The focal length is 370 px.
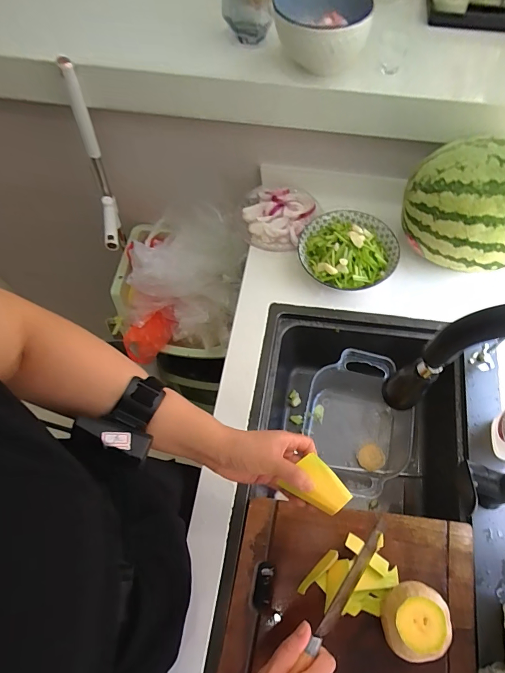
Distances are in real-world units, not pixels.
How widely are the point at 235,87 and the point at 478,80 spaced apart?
1.753 feet

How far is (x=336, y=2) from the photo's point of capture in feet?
2.494

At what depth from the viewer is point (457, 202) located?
2.045ft

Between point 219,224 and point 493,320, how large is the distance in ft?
2.692

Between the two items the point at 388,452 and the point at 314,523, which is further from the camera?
the point at 388,452

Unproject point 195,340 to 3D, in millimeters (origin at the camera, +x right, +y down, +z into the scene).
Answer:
(-143, 32, 1077)

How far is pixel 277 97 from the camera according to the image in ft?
2.542

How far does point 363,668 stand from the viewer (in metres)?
0.401

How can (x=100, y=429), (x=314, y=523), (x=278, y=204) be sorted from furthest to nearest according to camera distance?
(x=278, y=204), (x=314, y=523), (x=100, y=429)

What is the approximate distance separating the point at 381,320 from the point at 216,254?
480 mm

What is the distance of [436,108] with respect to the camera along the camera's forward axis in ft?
2.307

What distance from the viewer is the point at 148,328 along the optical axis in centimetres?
108.0

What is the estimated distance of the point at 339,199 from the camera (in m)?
0.923

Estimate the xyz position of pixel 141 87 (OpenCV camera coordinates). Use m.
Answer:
(-0.188, -0.439, 0.858)

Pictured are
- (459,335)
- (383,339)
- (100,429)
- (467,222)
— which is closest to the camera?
(459,335)

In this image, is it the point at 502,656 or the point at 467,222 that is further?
the point at 467,222

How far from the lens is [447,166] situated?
635 millimetres

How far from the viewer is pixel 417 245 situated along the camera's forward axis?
0.723m

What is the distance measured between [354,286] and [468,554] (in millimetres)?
529

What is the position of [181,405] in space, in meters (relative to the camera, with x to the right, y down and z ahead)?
(-0.074, 0.083, 0.417)

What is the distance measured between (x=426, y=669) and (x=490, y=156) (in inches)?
30.89

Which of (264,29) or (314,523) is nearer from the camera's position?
(314,523)

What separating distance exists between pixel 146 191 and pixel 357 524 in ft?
3.075
